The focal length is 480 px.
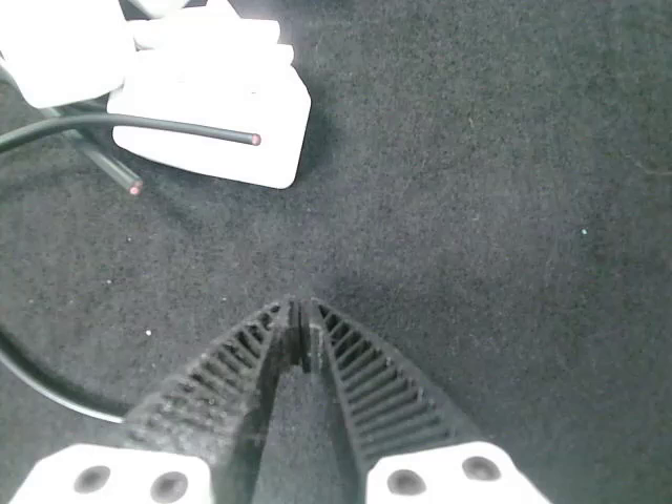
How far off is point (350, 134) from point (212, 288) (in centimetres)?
6.0

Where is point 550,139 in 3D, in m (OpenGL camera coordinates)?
(0.061, 0.029, -0.133)

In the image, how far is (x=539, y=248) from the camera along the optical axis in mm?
131

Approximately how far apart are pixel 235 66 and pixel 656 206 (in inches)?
4.67

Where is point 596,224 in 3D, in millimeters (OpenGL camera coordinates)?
(73, 6, -131)

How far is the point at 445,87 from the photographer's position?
13.7 centimetres

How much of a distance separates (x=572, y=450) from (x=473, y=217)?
6.7 cm

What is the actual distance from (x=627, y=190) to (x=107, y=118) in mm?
142

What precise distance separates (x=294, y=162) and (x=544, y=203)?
0.07m

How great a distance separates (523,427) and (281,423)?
2.58 inches

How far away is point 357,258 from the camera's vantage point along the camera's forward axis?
0.14 meters

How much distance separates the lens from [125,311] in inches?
5.53

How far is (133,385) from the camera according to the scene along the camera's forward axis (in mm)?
139

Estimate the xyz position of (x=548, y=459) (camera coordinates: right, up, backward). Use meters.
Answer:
(0.058, -0.057, -0.127)

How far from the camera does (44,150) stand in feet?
0.48

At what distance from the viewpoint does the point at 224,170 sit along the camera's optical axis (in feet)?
0.41

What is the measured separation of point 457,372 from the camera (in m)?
0.13

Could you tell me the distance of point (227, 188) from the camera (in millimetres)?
140
